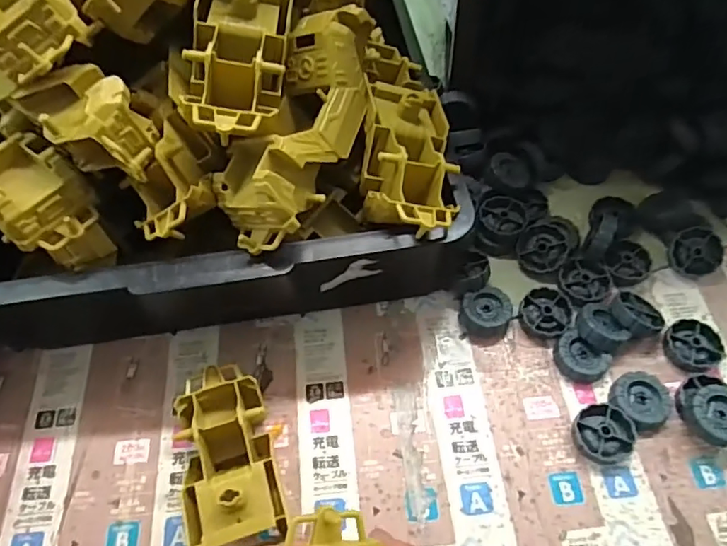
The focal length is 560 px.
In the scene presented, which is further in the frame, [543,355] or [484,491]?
[543,355]

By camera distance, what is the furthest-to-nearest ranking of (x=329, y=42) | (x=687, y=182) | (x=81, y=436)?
(x=687, y=182)
(x=81, y=436)
(x=329, y=42)

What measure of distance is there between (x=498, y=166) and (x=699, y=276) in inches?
7.18

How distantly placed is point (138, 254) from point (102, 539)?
18.7cm

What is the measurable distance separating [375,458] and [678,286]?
0.280 m

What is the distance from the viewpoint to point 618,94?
485 millimetres

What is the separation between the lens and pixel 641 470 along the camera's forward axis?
1.223ft

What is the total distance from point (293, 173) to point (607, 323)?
0.839 feet

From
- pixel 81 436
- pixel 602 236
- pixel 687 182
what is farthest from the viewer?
pixel 687 182

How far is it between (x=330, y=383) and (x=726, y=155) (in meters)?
0.383

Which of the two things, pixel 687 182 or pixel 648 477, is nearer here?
pixel 648 477

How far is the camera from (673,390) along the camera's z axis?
0.398 meters

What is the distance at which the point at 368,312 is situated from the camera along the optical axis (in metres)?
0.444

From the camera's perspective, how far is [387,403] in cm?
40.3

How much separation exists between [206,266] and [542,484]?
259mm

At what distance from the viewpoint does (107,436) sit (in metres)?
0.391

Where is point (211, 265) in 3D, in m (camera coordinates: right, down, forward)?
(-0.093, -0.005, 0.343)

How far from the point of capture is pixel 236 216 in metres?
0.346

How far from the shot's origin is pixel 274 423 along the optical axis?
0.395 meters

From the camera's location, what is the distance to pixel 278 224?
331mm

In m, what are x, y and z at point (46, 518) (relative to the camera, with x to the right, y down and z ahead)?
(-0.205, 0.159, 0.363)

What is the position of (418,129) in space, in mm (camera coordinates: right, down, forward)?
(37, -97, 379)

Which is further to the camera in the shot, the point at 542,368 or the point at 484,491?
the point at 542,368
